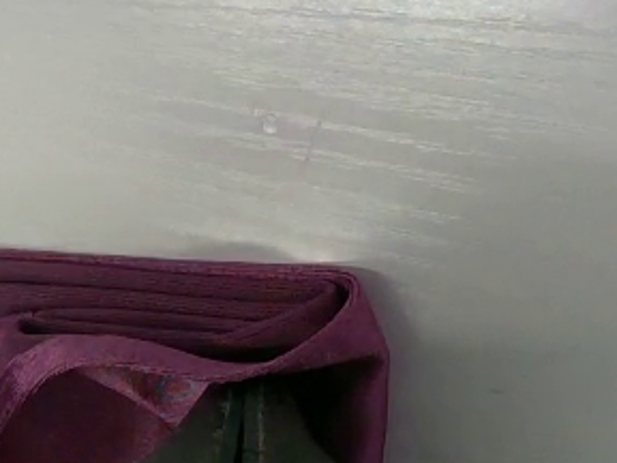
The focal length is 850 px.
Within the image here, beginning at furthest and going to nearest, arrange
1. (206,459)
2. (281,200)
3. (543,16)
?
(281,200)
(543,16)
(206,459)

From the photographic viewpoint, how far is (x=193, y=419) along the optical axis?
114mm

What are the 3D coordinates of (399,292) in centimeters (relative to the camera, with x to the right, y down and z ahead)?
(1.5, 1.0, 14.0)

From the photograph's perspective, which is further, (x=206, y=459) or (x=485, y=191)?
(x=485, y=191)

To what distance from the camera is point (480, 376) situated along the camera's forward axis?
0.138 metres

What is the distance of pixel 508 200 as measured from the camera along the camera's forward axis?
0.130 m

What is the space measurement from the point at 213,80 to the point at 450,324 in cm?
5.6

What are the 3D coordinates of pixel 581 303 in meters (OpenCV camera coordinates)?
(0.041, 0.011, 0.129)

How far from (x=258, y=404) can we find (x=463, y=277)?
3.9 cm

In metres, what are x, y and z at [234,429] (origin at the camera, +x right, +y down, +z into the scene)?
(-0.010, 0.026, 0.110)

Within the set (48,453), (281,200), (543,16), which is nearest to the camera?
(543,16)

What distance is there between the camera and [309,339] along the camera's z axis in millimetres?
137

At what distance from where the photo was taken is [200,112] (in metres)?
0.145

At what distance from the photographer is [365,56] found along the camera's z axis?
0.434 ft

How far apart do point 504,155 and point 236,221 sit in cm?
4.7

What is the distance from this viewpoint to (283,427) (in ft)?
0.364

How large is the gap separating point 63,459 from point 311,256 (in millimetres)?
70

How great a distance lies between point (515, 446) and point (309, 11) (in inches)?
3.06

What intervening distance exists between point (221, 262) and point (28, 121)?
47mm

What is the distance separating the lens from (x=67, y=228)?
162 mm

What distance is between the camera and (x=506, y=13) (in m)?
0.123

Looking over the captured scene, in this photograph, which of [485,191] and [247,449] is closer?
[247,449]

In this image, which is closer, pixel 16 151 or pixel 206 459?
pixel 206 459
